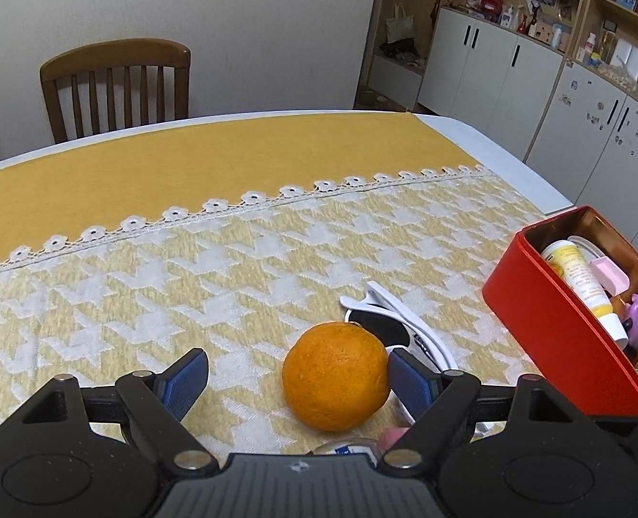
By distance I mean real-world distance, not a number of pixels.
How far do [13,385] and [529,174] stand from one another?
64.3 cm

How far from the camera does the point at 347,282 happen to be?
25.3 centimetres

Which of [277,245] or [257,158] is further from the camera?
[257,158]

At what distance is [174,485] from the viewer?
4.9 cm

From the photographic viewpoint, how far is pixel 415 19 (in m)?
2.433

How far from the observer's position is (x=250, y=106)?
1.106m

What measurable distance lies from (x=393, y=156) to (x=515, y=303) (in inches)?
9.32

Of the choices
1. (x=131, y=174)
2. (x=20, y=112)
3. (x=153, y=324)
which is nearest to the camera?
(x=153, y=324)

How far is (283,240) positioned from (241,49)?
37.43 inches

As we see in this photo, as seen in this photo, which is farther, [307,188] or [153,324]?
[307,188]

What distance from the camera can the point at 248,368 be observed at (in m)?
0.192

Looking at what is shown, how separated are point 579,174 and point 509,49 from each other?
0.839 m

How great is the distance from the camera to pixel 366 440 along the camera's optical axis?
6.48 inches

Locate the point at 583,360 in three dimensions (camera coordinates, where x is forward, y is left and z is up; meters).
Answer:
(0.185, -0.178, -0.066)

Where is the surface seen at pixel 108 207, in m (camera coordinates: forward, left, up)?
(0.268, 0.180, 0.046)

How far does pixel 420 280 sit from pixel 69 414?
0.244 metres

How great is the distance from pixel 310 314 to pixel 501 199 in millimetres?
297

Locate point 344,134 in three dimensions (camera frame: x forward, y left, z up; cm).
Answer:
(42.7, -3.2, 15.5)

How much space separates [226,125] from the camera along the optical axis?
1.317 ft

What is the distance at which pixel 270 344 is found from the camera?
206mm

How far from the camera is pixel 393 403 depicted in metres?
0.190

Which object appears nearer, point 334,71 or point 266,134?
point 266,134

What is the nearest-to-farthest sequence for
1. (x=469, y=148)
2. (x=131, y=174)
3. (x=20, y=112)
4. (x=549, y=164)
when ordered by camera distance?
(x=131, y=174), (x=469, y=148), (x=20, y=112), (x=549, y=164)
